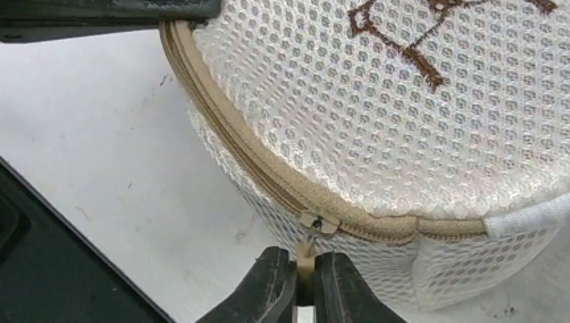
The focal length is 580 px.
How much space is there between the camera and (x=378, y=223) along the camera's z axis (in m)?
0.141

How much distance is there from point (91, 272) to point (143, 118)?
0.101 meters

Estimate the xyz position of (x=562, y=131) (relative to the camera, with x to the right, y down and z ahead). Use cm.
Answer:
(7.0, -0.7, 14.0)

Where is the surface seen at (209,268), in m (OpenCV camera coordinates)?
(-0.041, 0.059, 0.319)

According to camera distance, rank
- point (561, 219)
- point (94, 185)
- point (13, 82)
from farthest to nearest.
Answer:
point (13, 82), point (94, 185), point (561, 219)

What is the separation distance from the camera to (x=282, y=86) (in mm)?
170

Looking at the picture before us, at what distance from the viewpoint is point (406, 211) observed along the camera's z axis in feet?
0.465

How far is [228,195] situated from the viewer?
331 mm

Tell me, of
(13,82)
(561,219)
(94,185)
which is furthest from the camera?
(13,82)

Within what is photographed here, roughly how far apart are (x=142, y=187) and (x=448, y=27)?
0.243m

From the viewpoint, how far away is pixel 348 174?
150mm

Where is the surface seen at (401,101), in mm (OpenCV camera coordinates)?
(32, -16, 157)

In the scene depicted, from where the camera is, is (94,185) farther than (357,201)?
Yes

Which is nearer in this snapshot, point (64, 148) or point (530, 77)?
point (530, 77)

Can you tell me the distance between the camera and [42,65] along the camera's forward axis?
0.433m

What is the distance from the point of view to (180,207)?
13.45 inches

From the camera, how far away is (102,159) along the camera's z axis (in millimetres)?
378

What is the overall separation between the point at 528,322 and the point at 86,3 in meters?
0.218

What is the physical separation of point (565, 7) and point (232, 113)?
9.7cm

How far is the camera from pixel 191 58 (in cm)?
17.9

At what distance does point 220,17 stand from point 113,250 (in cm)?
20.6

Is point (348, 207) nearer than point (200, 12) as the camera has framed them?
Yes

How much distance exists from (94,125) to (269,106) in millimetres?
257
